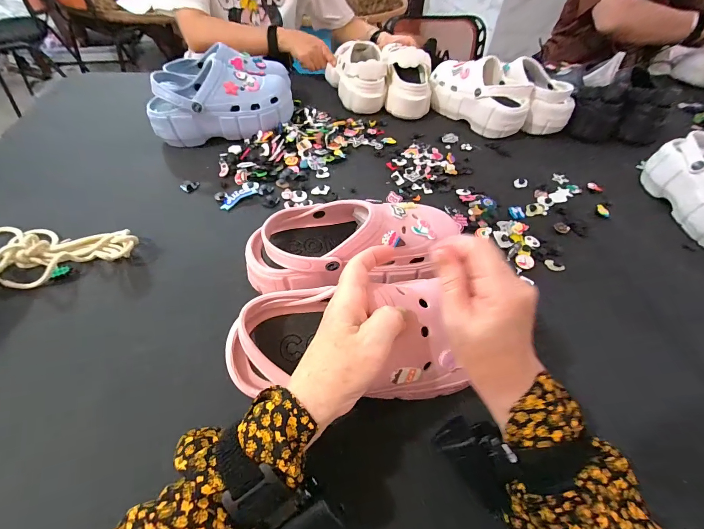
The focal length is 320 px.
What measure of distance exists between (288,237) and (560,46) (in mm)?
1403

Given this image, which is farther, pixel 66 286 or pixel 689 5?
pixel 689 5

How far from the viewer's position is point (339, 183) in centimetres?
57.4

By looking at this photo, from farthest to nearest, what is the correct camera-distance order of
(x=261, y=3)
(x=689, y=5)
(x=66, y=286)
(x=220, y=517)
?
(x=689, y=5), (x=261, y=3), (x=66, y=286), (x=220, y=517)

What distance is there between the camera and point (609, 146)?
69.0 cm

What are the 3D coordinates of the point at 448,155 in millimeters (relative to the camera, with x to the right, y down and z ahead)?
(194, -218, 645)

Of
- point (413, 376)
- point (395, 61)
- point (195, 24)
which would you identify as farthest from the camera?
point (195, 24)

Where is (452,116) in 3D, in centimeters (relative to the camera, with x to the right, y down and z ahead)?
(24.0, -35.0, 76.4)

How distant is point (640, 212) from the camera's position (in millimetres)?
568

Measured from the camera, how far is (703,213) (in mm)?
516

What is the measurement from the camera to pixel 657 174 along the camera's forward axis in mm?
587

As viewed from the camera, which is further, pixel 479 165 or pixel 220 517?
pixel 479 165

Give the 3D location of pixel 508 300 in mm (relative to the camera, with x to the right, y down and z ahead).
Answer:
(104, 24, 214)

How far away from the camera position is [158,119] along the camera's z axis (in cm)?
57.1

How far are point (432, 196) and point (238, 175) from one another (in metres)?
0.34

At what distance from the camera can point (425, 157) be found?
24.99 inches

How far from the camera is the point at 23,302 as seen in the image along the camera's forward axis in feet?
1.26

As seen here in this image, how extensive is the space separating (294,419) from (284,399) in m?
0.01

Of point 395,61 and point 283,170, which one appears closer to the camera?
point 283,170

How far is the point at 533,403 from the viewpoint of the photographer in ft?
0.74

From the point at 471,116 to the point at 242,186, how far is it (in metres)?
0.51

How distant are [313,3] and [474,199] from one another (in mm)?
867

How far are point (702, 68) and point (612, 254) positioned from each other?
97.1cm
